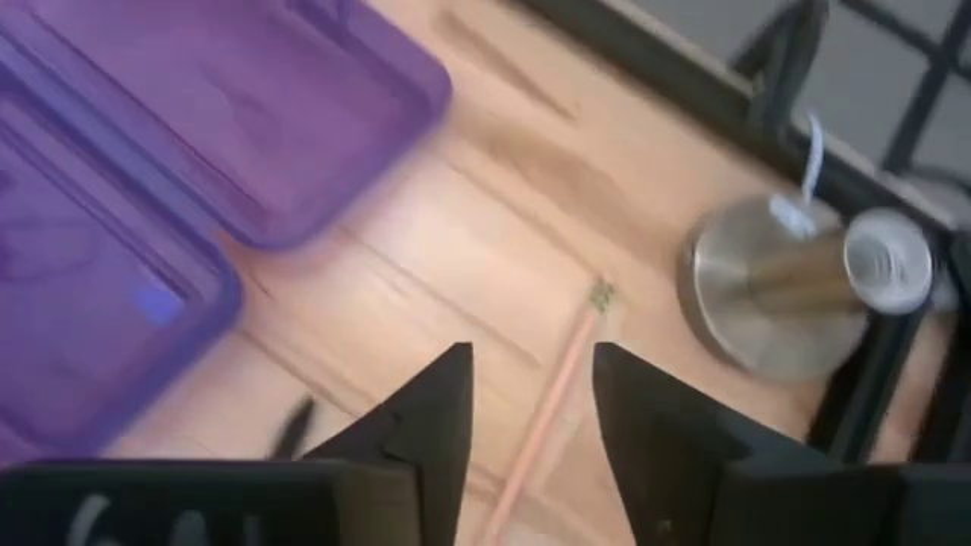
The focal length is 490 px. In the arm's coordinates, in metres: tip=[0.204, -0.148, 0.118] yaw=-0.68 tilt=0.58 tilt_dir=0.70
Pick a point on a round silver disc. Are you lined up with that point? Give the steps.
Round silver disc: at (774, 288)
Where the gripper would land: (474, 373)
Error right in the picture ≈ 0.144 m
Error up in the picture ≈ 0.040 m
Picture right, in the arm's axes = (cos(yaw), sin(yaw)) = (cos(-0.68), sin(-0.68)) = (0.778, -0.629)
Picture up, in the arm's axes = (-sin(yaw), cos(yaw)) = (0.629, 0.778)
Move = error right × picture right + error up × picture up = 0.144 × (0.778, -0.629) + 0.040 × (0.629, 0.778) = (0.137, -0.059) m
Target = tip + move = (0.204, -0.148) + (0.137, -0.059) = (0.341, -0.207) m
Distance to move = √(0.137² + (-0.059)²) = 0.149 m
Lined up (within 0.02 m)? 0.149 ≥ 0.02, so no
